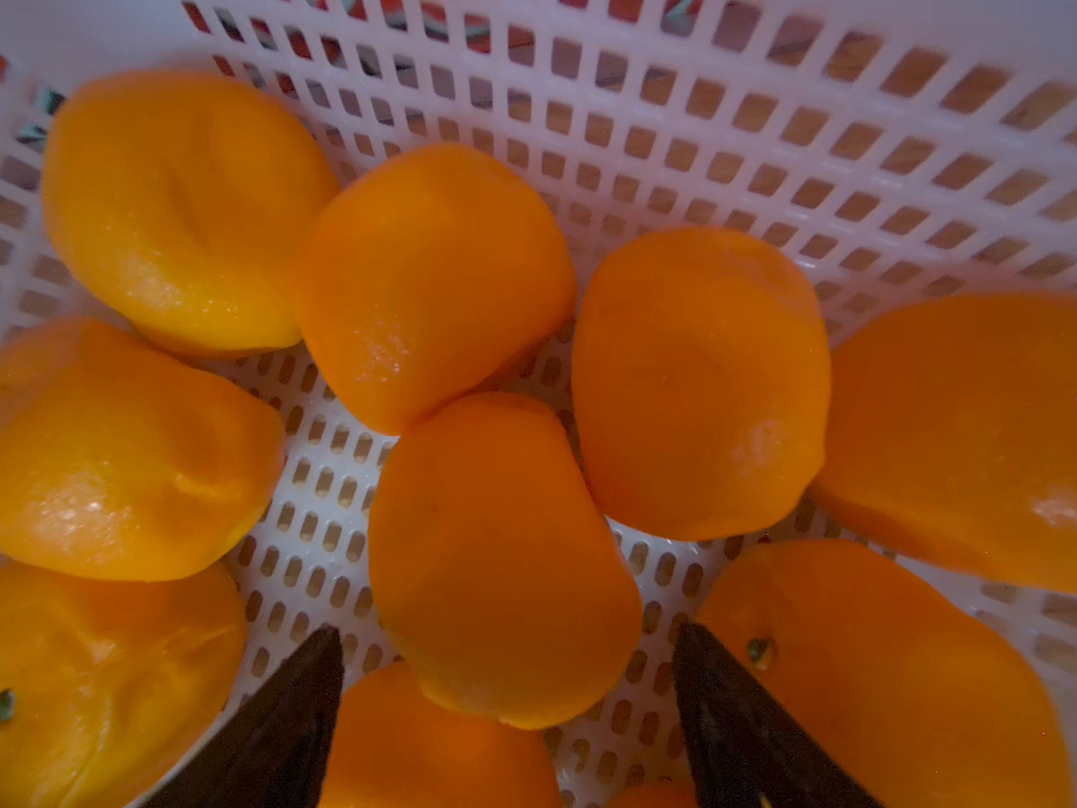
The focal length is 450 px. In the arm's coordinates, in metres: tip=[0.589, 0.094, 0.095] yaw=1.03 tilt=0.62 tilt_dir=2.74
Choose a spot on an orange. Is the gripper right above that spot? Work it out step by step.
Orange: at (109, 469)
Going straight down, the gripper lands at: (513, 652)
Offset right in the image ≈ -0.096 m
Offset up in the image ≈ 0.034 m
Image right, in the arm's axes = (cos(yaw), sin(yaw)) = (cos(1.03), sin(1.03)) = (0.515, 0.857)
Image up, in the arm's axes = (-sin(yaw), cos(yaw)) = (-0.857, 0.515)
Move = offset right × image right + offset up × image up = -0.096 × (0.515, 0.857) + 0.034 × (-0.857, 0.515) = (-0.079, -0.065) m
Target = tip + move = (0.589, 0.094) + (-0.079, -0.065) = (0.510, 0.029) m
Distance to move = √((-0.079)² + (-0.065)²) = 0.102 m
Lined up (within 0.02 m)? 0.102 ≥ 0.02, so no
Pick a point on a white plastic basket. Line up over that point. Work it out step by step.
White plastic basket: at (939, 144)
Going straight down, the gripper lands at: (513, 652)
Offset right in the image ≈ 0.082 m
Offset up in the image ≈ 0.093 m
Image right, in the arm's axes = (cos(yaw), sin(yaw)) = (cos(1.03), sin(1.03)) = (0.515, 0.857)
Image up, in the arm's axes = (-sin(yaw), cos(yaw)) = (-0.857, 0.515)
Move = offset right × image right + offset up × image up = 0.082 × (0.515, 0.857) + 0.093 × (-0.857, 0.515) = (-0.037, 0.118) m
Target = tip + move = (0.589, 0.094) + (-0.037, 0.118) = (0.552, 0.212) m
Distance to move = √((-0.037)² + 0.118²) = 0.124 m
Already lined up (within 0.02 m)? 0.124 ≥ 0.02, so no
